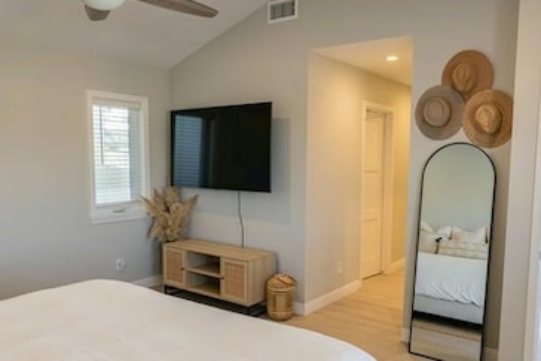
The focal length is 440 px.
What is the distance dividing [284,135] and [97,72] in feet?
6.46

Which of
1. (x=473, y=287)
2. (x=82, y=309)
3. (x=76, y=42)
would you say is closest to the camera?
(x=82, y=309)

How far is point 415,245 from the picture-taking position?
342cm

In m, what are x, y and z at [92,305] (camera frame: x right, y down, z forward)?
(-0.91, 0.65, 2.30)

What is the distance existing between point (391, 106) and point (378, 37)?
74.6 inches

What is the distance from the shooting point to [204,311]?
2242mm

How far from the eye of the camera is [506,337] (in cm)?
276

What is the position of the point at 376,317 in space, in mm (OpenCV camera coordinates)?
(1018, 1307, 4026)

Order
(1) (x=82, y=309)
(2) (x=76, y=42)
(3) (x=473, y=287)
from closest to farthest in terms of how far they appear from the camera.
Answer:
(1) (x=82, y=309) < (3) (x=473, y=287) < (2) (x=76, y=42)

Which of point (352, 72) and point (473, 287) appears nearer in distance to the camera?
point (473, 287)

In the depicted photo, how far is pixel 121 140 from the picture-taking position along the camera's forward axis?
4.78m

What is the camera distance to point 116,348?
5.89ft

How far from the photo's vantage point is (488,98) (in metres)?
3.02

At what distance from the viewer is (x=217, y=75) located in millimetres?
4678

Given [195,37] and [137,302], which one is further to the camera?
[195,37]

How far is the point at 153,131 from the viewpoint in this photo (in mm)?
5013

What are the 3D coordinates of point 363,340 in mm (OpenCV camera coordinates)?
(777, 1338, 3512)

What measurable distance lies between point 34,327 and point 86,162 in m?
2.65

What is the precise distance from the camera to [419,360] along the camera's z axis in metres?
3.16

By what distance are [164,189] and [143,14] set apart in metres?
1.89

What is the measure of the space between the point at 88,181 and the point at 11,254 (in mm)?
939

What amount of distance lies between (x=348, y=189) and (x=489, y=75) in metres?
1.96

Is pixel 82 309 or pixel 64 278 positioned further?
pixel 64 278
